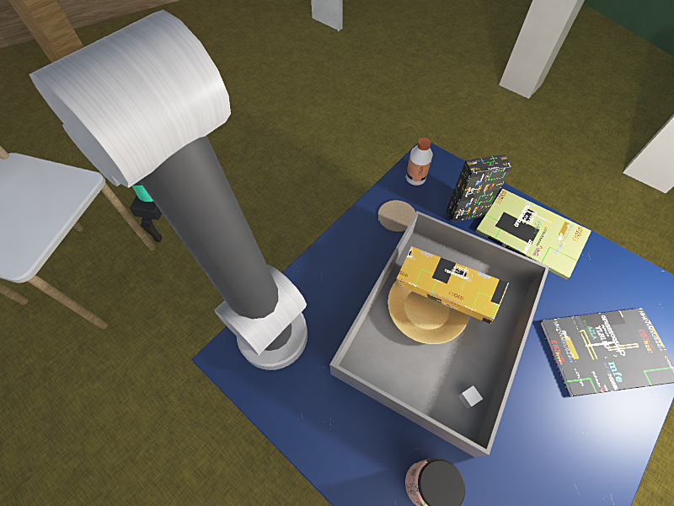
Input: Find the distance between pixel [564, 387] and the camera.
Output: Roughly 29.6 inches.
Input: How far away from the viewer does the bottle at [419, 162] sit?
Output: 37.2 inches, roughly.
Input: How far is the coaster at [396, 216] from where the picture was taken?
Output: It's roughly 37.8 inches from the lens.
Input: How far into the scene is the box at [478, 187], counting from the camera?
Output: Close to 33.5 inches.
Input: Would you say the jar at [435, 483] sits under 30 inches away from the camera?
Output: Yes
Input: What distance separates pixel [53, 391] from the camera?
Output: That's 55.5 inches.
